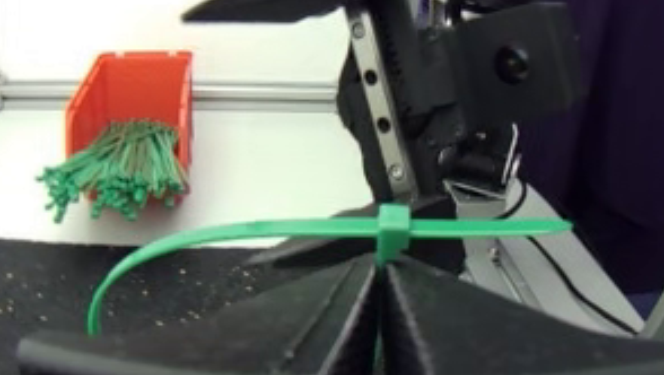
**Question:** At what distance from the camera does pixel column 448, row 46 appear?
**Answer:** 19.6 centimeters

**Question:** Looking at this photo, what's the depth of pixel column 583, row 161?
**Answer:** 106.3 centimeters

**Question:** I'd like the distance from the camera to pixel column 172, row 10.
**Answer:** 76.3 centimeters

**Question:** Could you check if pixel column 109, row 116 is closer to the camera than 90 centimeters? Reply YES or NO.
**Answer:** YES

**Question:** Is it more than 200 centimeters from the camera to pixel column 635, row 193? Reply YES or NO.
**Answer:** NO

